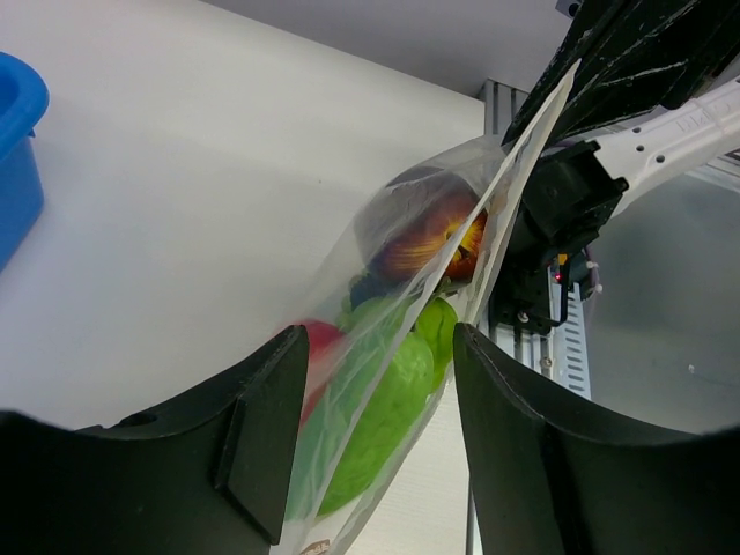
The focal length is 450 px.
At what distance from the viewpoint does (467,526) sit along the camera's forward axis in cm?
37.8

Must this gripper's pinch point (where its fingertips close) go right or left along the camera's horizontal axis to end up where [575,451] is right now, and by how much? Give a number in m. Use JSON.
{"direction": "right", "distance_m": 0.024}

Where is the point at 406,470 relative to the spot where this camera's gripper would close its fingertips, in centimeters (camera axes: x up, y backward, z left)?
(-14.5, -23.6, -2.5)

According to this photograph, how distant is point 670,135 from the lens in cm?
40.3

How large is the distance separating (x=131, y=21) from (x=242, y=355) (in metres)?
0.45

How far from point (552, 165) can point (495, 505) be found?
38.1 centimetres

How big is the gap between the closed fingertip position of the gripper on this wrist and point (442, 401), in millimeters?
298

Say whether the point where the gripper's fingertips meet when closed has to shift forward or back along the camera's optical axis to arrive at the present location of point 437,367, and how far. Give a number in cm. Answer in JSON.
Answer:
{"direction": "forward", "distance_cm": 7.7}

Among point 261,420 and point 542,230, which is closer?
point 261,420

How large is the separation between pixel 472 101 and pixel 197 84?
378mm

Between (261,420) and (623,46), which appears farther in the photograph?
(623,46)

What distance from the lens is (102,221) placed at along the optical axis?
1.354ft

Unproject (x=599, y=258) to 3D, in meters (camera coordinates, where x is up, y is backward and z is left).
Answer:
(0.025, -0.574, -0.286)

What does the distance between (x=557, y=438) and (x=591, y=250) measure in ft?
1.87

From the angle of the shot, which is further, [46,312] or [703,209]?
[703,209]

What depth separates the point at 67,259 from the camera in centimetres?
38.7

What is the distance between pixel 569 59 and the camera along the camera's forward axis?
6.46 inches

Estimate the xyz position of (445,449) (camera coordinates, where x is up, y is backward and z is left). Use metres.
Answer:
(-0.153, -0.403, -0.062)

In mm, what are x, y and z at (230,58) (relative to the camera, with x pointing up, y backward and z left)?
(276, -562, 182)

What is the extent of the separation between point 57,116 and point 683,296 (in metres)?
0.76

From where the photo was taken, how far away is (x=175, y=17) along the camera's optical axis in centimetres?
57.0

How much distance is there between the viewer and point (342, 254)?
464 mm

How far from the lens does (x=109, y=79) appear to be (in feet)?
1.62

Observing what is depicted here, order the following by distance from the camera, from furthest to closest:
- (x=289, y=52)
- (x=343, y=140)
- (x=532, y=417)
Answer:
(x=289, y=52)
(x=343, y=140)
(x=532, y=417)

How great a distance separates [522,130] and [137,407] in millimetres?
338

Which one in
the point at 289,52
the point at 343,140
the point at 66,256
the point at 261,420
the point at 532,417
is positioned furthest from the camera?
the point at 289,52

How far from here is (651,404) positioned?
488mm
